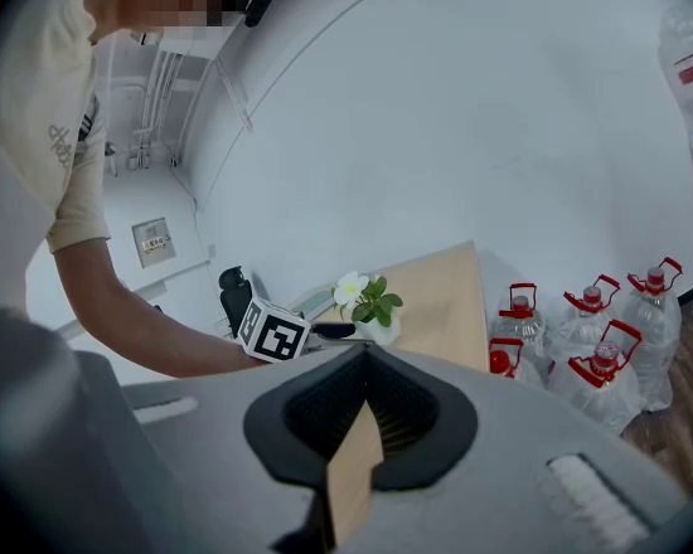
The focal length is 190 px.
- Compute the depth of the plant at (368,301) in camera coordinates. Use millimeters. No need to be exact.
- 304 mm, roughly.
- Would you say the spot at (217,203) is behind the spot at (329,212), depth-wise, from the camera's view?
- Yes
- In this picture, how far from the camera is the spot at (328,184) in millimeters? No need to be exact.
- Close to 938 mm.
